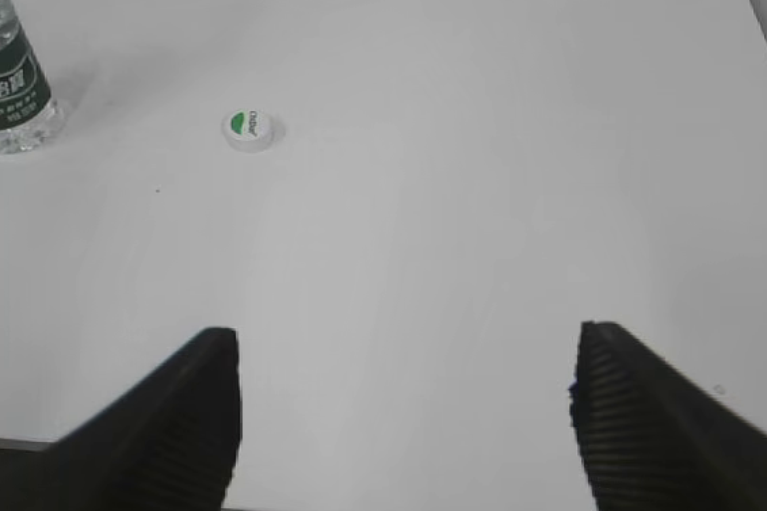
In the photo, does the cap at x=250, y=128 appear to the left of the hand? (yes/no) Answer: yes
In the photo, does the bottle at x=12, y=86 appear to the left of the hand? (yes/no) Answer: yes
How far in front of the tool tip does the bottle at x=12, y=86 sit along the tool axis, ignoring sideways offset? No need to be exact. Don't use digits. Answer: thirty-one centimetres
